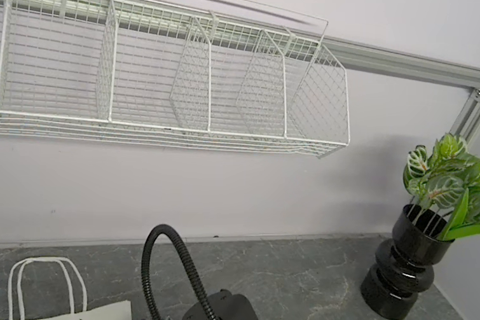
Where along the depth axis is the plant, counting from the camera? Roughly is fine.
0.71 m
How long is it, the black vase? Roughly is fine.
0.20 m
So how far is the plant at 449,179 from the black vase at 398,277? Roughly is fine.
0.18 m
